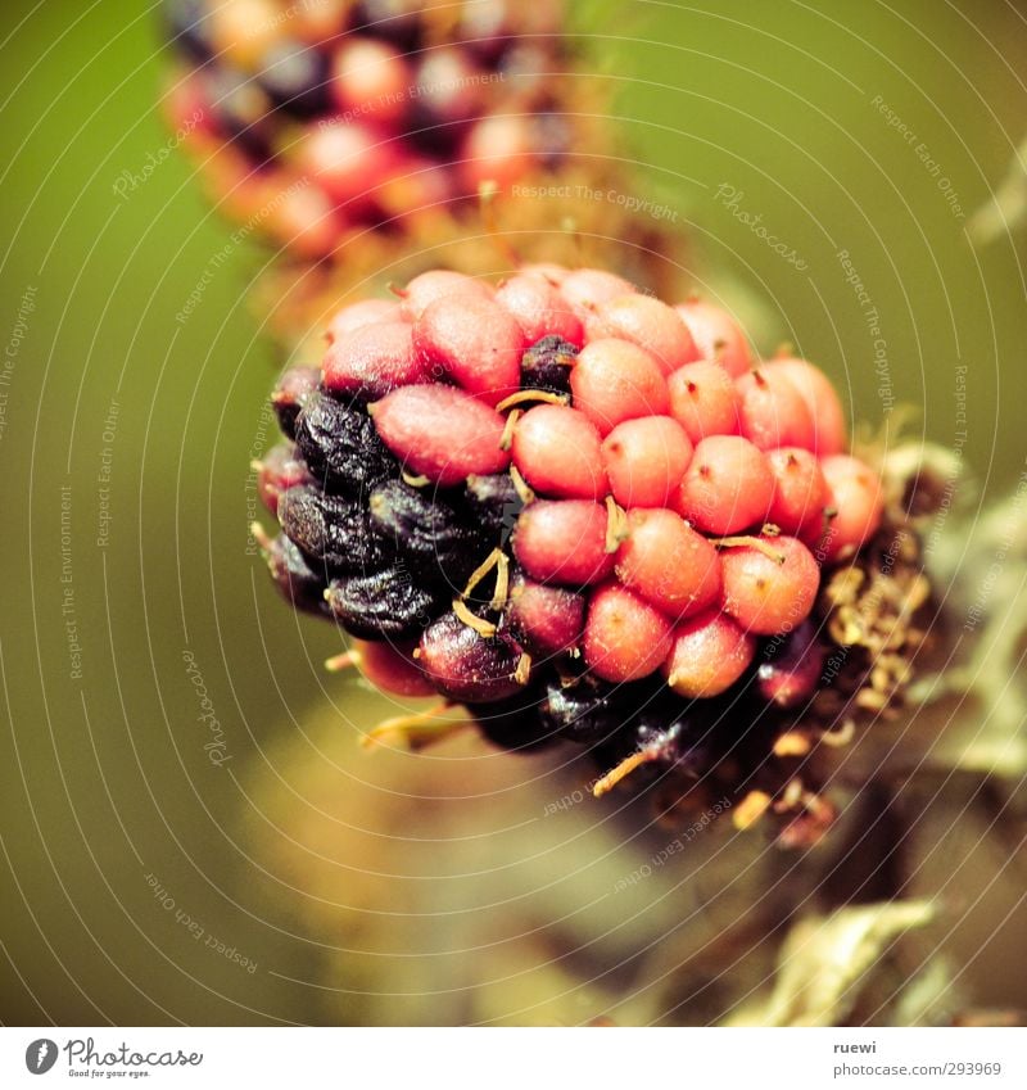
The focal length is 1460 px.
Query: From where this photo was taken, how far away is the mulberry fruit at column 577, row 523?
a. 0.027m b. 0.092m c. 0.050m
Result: c
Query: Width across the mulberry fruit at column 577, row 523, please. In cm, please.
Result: 1.6cm
